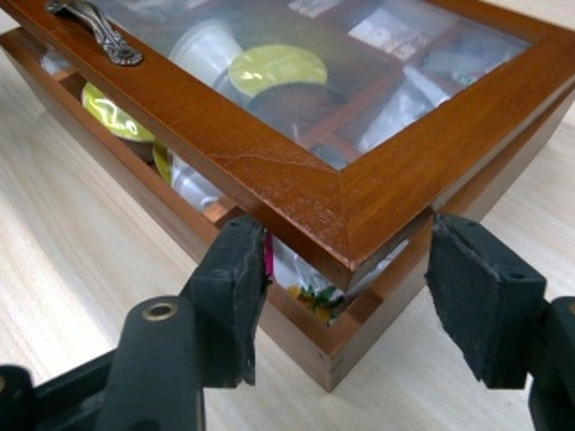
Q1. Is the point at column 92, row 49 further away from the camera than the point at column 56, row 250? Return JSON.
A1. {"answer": false}

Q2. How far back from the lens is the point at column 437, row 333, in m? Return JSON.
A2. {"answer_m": 0.161}

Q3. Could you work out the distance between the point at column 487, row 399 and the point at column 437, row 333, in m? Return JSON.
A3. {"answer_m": 0.030}

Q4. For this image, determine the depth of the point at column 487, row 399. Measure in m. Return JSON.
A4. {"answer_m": 0.144}

